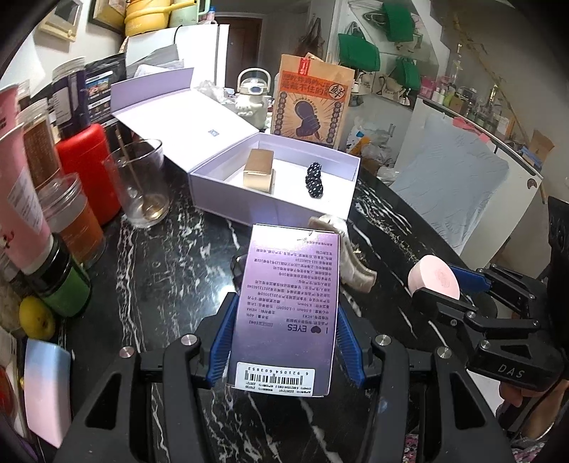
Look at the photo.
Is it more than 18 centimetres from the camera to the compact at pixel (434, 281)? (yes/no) No
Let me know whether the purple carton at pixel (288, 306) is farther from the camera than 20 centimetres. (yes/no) No
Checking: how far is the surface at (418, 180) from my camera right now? Approx. 77.5 centimetres
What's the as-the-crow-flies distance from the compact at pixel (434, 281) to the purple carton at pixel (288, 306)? Approx. 11.6 centimetres
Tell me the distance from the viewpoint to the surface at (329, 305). Approx. 10.5 centimetres
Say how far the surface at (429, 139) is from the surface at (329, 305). Approx. 97.5 centimetres
